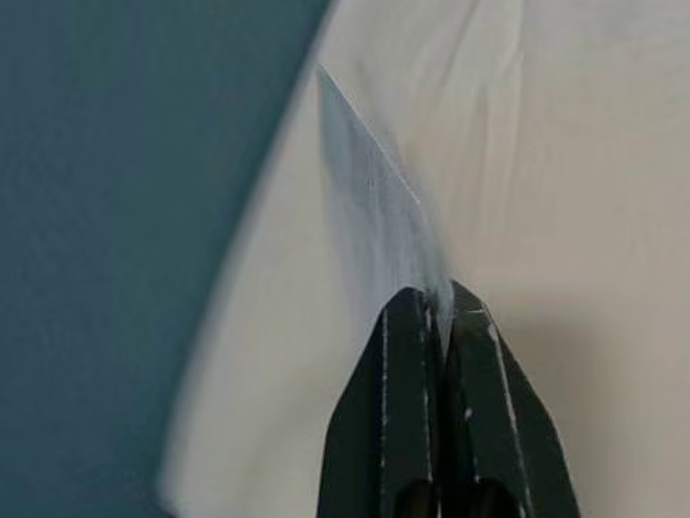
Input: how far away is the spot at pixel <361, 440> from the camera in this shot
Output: 7.1 centimeters
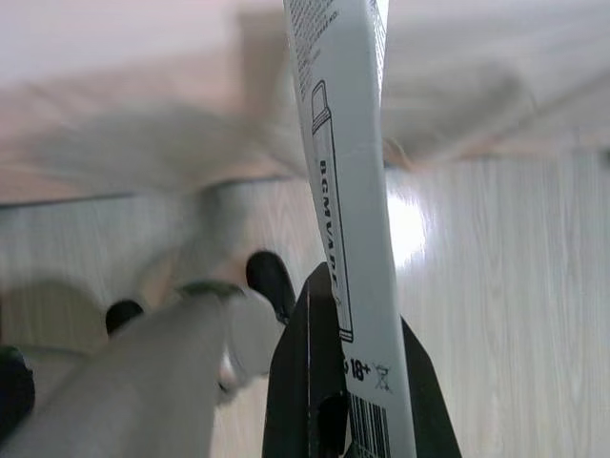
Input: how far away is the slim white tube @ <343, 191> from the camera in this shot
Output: 6.2 centimeters
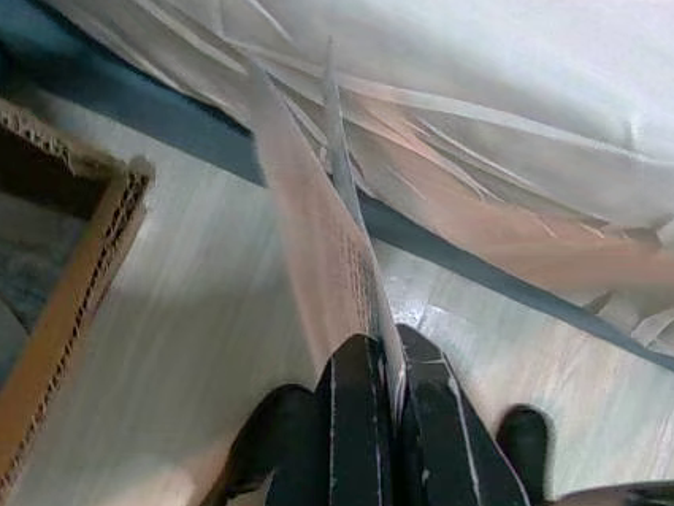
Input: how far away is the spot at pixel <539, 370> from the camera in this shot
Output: 69.4 centimeters
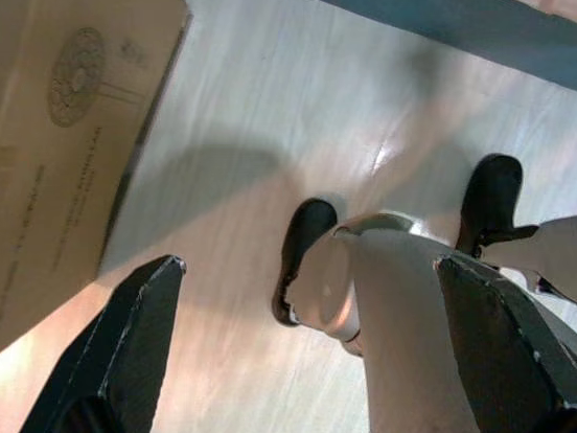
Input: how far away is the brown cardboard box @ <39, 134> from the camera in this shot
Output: 29.9 centimeters
